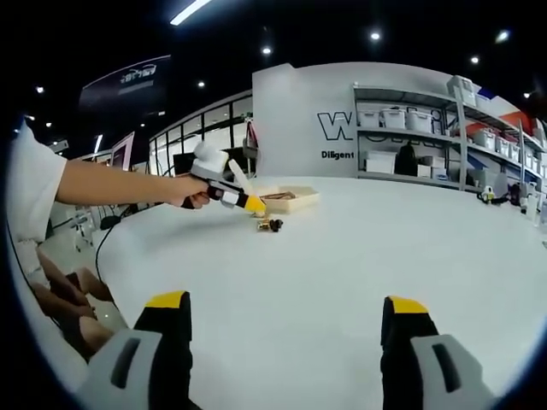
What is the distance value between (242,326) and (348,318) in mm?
98

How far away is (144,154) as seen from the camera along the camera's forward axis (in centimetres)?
193.4

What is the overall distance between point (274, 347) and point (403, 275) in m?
0.176

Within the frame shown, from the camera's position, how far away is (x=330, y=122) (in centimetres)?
237.6

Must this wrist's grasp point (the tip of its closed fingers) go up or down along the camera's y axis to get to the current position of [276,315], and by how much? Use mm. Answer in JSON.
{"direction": "down", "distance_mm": 40}

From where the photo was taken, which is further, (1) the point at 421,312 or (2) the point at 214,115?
(2) the point at 214,115

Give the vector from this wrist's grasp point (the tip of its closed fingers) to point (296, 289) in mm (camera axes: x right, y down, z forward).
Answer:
(4, 27, 63)

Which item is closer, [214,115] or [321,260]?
[321,260]

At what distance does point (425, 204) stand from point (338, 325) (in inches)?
21.35

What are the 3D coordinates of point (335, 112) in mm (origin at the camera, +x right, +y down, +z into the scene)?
(789, -1541, 2296)

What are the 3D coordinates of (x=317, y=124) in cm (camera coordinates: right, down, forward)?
(52.9, -137.9, 244.7)

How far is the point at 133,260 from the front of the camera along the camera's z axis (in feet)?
0.782

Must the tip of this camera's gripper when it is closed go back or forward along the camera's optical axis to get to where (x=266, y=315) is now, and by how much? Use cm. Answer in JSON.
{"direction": "forward", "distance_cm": 2.6}

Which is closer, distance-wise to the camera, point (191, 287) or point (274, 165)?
point (191, 287)

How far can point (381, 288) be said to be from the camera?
0.171 metres

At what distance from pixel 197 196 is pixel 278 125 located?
263.7 centimetres

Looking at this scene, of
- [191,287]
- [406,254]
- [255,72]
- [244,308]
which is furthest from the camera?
[255,72]

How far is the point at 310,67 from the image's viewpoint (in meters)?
2.146

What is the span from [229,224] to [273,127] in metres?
2.639

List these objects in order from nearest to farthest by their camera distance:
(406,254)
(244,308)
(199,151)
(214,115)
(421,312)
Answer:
(421,312), (244,308), (406,254), (199,151), (214,115)

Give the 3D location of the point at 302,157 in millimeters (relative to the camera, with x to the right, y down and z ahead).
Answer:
(315, -890, 2663)

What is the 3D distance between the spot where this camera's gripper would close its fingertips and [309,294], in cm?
6.3

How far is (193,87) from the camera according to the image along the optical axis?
2906mm

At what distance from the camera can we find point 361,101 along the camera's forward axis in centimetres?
200.0

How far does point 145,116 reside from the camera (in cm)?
59.0

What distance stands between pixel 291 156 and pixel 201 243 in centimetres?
259.1

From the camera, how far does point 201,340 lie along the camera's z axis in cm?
11.9
